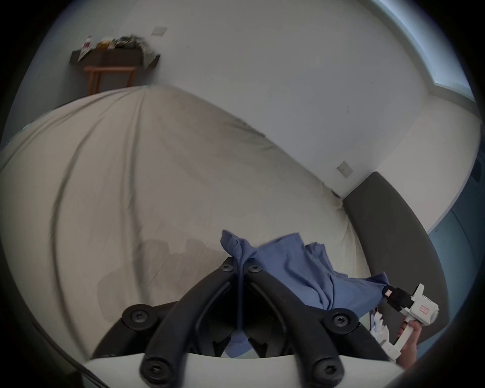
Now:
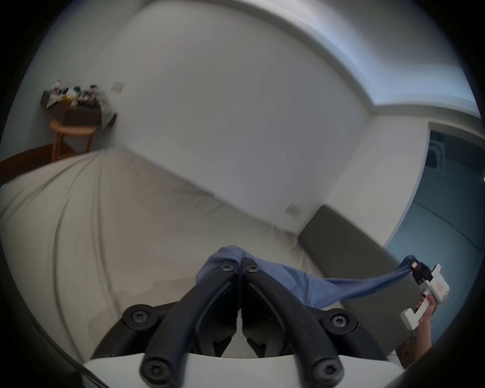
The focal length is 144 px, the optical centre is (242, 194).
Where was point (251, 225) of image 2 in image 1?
[301, 173]
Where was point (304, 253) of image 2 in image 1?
[348, 218]
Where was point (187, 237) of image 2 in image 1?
[238, 164]
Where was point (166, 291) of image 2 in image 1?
[209, 214]
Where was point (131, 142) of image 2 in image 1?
[176, 80]
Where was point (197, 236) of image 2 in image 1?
[249, 166]
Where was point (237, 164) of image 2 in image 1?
[292, 107]
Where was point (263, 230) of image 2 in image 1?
[313, 182]
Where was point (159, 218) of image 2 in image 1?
[208, 142]
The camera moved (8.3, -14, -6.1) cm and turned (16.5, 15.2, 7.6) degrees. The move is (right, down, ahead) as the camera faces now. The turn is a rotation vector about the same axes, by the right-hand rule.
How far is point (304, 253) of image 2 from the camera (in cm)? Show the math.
Match in image 1: (348, 218)
Lens distortion: too large to triangulate
Estimated depth: about 119.2 cm
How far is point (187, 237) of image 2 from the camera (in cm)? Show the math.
Match in image 1: (238, 164)
Lens distortion: too large to triangulate
Estimated depth: about 60.4 cm
